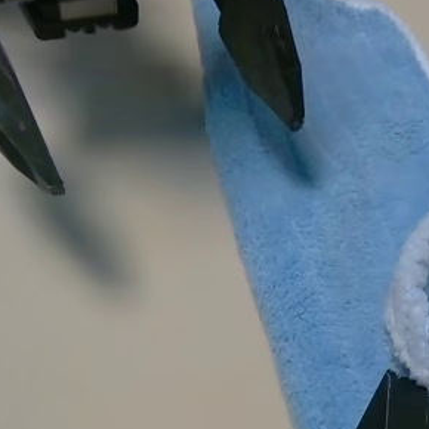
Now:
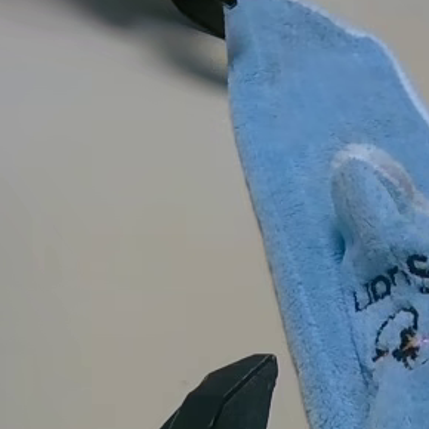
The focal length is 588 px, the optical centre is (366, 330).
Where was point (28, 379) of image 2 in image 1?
out of view
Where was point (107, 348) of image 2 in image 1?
out of view
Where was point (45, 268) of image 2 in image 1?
out of view
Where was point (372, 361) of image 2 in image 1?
out of view
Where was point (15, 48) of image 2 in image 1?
out of view
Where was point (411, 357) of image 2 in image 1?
out of view
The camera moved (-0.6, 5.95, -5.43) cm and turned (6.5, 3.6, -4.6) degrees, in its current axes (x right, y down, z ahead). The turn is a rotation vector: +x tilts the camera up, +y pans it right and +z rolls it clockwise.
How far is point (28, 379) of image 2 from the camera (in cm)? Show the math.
In image 1: out of view, so can't triangulate
Depth: about 16.4 cm
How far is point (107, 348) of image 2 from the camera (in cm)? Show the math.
In image 1: out of view, so can't triangulate
Depth: about 17.8 cm
